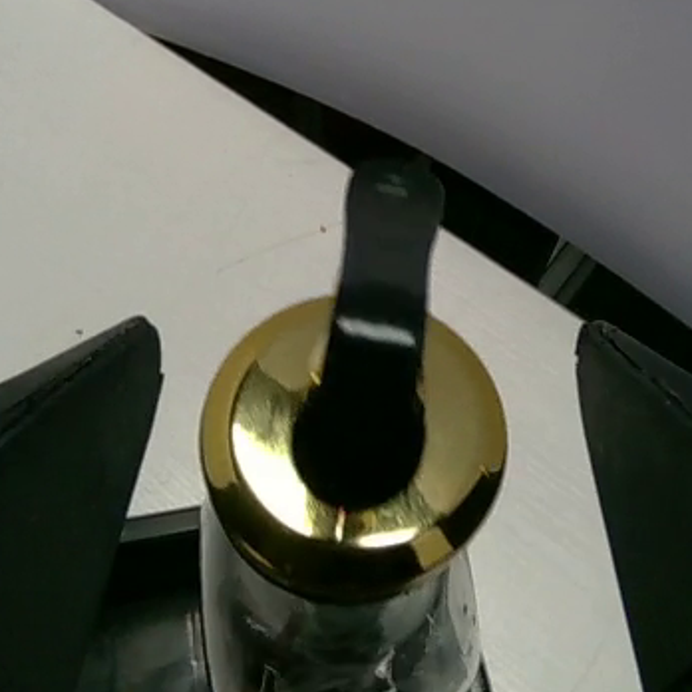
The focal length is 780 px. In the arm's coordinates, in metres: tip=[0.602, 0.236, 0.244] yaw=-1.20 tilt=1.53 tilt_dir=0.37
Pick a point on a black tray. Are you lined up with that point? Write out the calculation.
Black tray: pixel (142, 673)
Going straight down, the gripper lands at: (335, 603)
Offset right in the picture ≈ -0.072 m
Offset up in the picture ≈ -0.030 m
Picture right, in the arm's axes = (cos(yaw), sin(yaw)) = (cos(-1.20), sin(-1.20)) = (0.362, -0.932)
Picture up, in the arm's axes = (-sin(yaw), cos(yaw)) = (0.932, 0.362)
Move = offset right × picture right + offset up × picture up = -0.072 × (0.362, -0.932) + (-0.030) × (0.932, 0.362) = (-0.054, 0.056) m
Target = tip + move = (0.602, 0.236) + (-0.054, 0.056) = (0.548, 0.292) m
Distance to move = √((-0.054)² + 0.056²) = 0.078 m
Lined up (within 0.02 m)? 0.078 ≥ 0.02, so no
